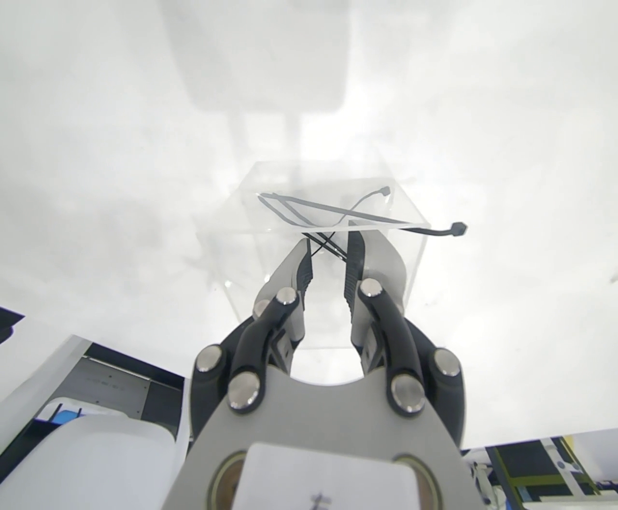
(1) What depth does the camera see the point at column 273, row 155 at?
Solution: 10.9 cm
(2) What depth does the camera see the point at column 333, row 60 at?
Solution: 8.8 cm
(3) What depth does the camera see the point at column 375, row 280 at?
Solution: 9.0 cm
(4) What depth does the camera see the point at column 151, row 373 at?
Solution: 52.9 cm
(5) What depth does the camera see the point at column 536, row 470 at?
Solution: 175.7 cm
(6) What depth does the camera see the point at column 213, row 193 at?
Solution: 12.1 cm
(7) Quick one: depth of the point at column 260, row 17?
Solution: 8.0 cm
